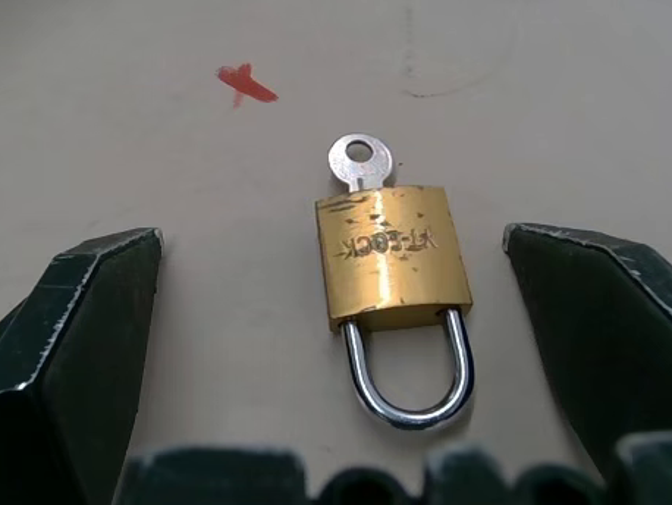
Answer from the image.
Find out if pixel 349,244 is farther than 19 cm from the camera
nope
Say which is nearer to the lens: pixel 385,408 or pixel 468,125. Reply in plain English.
Should be pixel 385,408.
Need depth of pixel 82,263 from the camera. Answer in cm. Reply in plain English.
About 7.1 cm.
